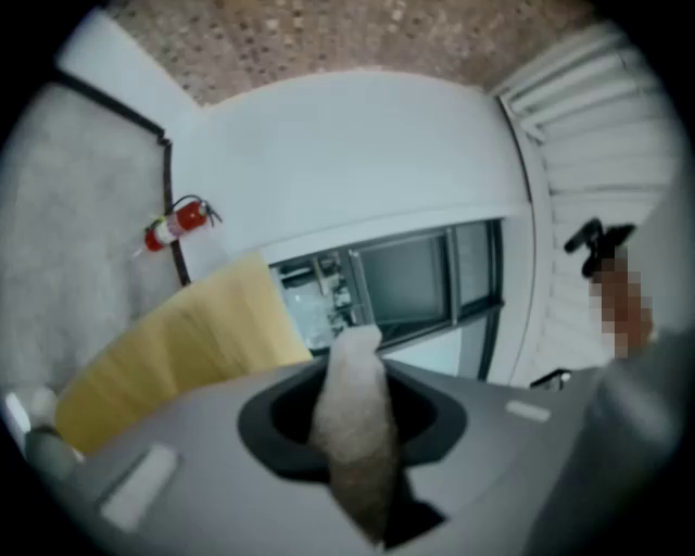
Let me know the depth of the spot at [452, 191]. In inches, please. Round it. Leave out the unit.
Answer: 33
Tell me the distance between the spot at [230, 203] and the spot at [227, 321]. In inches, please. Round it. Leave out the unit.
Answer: 29
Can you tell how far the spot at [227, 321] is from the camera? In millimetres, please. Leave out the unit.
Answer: 290
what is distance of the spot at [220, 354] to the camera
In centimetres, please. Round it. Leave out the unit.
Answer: 24
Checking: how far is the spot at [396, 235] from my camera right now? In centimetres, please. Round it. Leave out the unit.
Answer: 111
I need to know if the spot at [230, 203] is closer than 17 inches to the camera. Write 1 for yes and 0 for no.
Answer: 0
